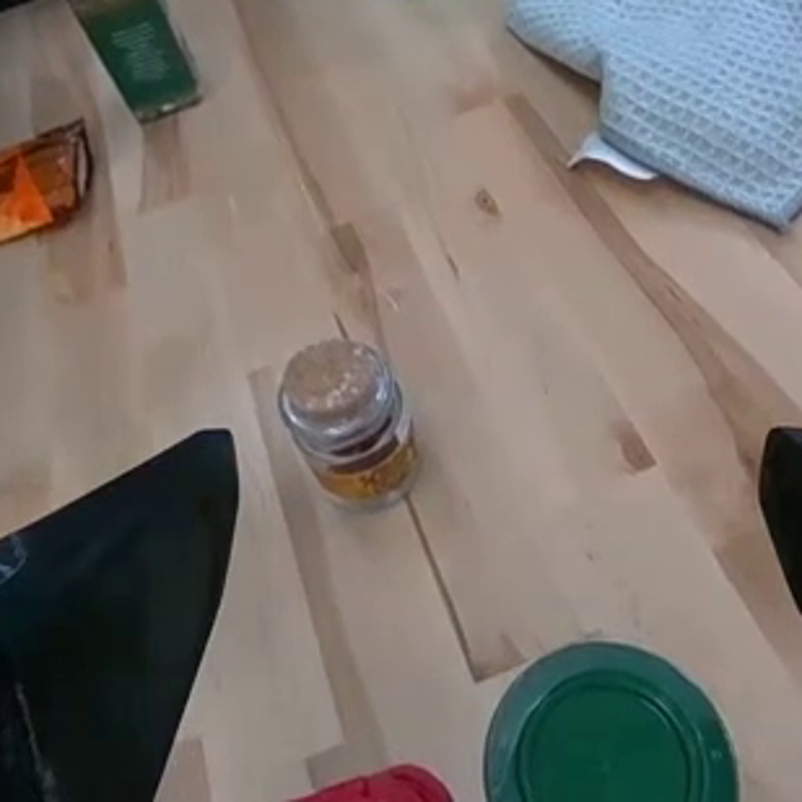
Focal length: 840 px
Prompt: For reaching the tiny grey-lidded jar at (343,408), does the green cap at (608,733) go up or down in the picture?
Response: up

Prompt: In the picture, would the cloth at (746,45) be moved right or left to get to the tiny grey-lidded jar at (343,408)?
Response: left

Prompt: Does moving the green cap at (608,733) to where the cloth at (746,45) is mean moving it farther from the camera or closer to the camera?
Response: farther

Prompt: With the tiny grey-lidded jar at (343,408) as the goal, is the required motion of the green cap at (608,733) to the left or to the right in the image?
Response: left

